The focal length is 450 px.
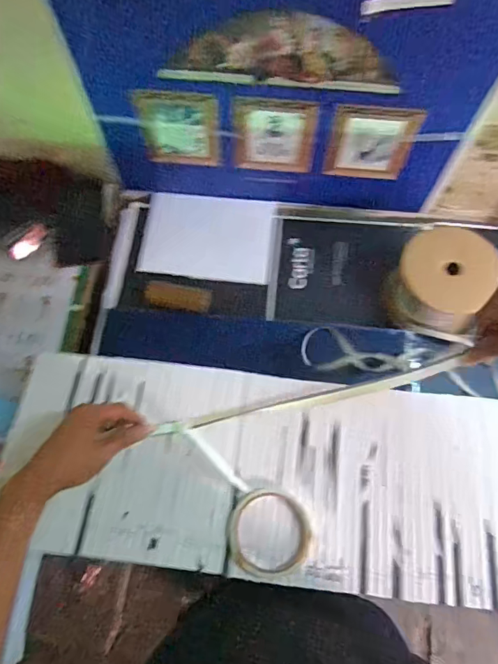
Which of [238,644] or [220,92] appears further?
[220,92]

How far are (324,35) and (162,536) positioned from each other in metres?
0.636

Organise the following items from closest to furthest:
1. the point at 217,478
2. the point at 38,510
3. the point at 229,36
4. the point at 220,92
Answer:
the point at 38,510
the point at 217,478
the point at 229,36
the point at 220,92

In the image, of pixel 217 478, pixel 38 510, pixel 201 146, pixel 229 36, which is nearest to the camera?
pixel 38 510

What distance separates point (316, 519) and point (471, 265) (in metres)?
0.441

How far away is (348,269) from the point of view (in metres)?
0.820

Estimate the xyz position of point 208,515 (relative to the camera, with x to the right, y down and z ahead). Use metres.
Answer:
(-0.046, 0.210, 0.514)

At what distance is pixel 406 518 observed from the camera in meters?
0.511

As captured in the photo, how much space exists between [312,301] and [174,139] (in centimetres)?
36.2

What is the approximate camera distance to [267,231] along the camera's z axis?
0.851m

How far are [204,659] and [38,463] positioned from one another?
0.353 metres

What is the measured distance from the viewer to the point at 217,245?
852mm

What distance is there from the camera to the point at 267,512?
1.699 feet

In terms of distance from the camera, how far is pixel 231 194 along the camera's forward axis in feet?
2.891

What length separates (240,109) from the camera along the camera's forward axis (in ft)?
2.223

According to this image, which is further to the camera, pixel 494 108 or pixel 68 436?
pixel 494 108

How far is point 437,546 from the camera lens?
501 millimetres

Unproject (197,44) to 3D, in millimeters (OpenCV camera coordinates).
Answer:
(-68, -383, 597)

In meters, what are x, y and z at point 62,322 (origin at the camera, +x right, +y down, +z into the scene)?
(-0.313, -0.016, 0.753)

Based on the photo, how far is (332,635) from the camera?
56.2 centimetres

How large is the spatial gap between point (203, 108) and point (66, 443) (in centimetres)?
52.2

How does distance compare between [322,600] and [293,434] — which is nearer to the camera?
[293,434]

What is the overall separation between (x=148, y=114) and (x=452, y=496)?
2.266 feet
